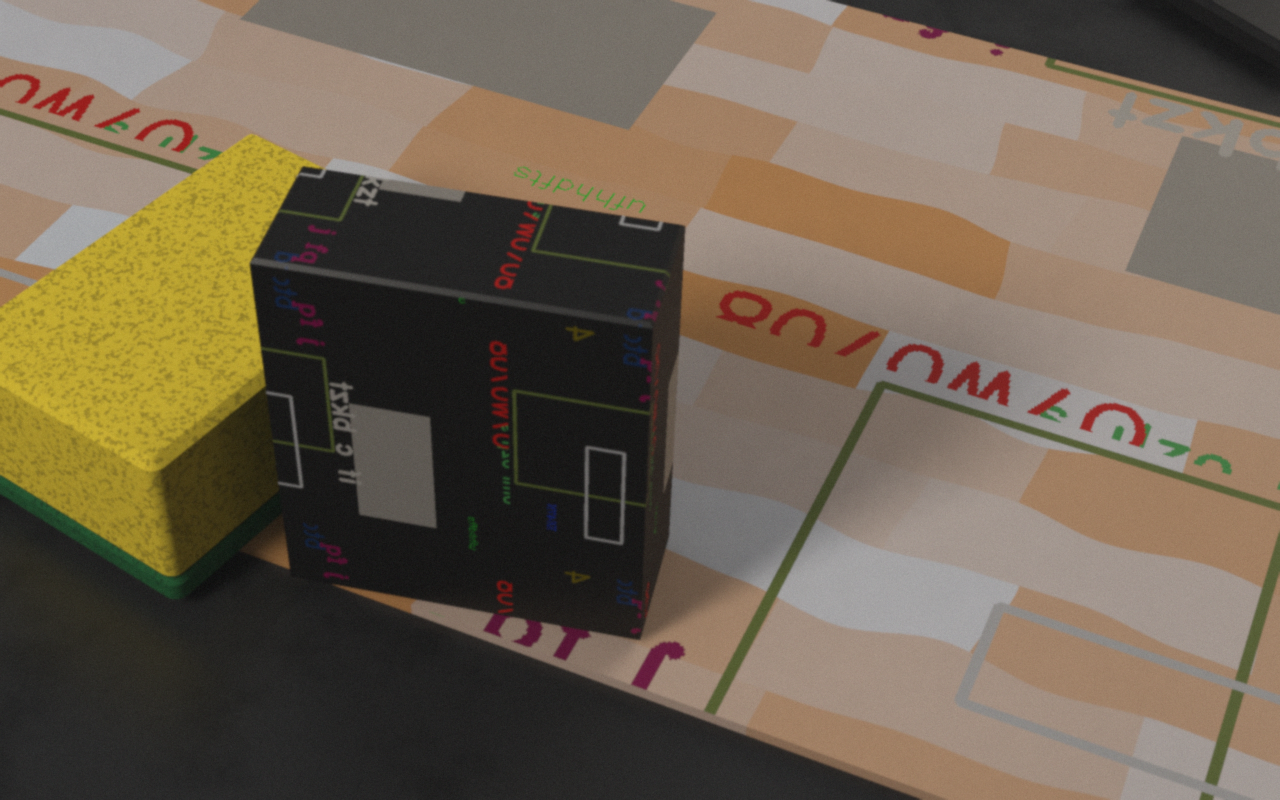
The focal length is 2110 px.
- the spot at 214,305 observed depth: 43 centimetres
- the spot at 1055,235 distance to camera: 52 centimetres
- lens-to-box seen at 472,396 distance: 39 centimetres
- the spot at 24,367 z distance from camera: 42 centimetres
- the sponge seen at 151,380 depth value: 42 centimetres
- distance from camera to the spot at 55,261: 50 centimetres
- distance from camera to the spot at 93,226: 51 centimetres
- the spot at 548,350 depth (from camera): 37 centimetres
